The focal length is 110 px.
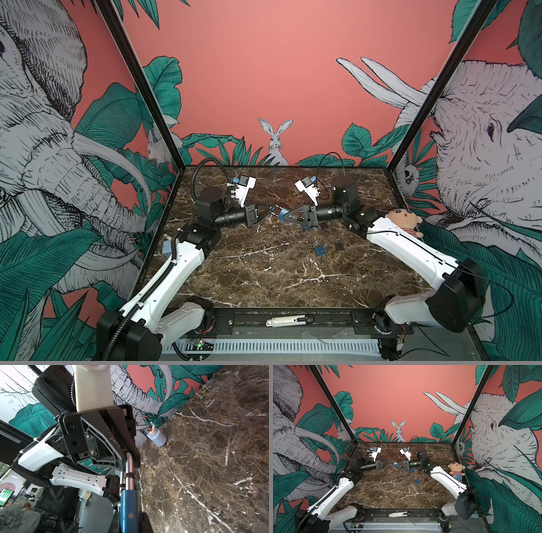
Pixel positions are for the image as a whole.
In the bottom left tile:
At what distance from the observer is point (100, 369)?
0.394 feet

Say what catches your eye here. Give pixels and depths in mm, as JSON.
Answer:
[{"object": "blue padlock", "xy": [129, 506], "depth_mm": 74}, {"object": "blue bottle", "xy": [158, 436], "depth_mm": 526}, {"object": "silvery shackle", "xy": [129, 468], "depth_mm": 89}]

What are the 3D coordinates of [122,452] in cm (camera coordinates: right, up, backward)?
(-1.1, -0.3, -9.7)

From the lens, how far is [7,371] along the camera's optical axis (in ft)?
1.478

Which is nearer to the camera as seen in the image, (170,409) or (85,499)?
(170,409)

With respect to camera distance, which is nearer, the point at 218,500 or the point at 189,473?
the point at 218,500

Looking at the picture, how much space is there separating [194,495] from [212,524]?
0.246 ft

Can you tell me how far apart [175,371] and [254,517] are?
591mm

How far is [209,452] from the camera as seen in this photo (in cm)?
39.0

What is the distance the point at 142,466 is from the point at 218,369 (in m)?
0.600

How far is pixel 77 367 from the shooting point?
118 mm

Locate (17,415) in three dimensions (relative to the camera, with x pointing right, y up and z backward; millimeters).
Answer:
(-575, 155, -537)

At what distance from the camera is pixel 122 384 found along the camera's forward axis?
0.560 meters

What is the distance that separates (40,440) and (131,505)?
34.3 cm

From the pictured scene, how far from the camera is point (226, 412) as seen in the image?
16.73 inches

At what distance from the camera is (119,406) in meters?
0.176

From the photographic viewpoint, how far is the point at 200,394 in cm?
56.5

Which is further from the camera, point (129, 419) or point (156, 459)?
point (156, 459)
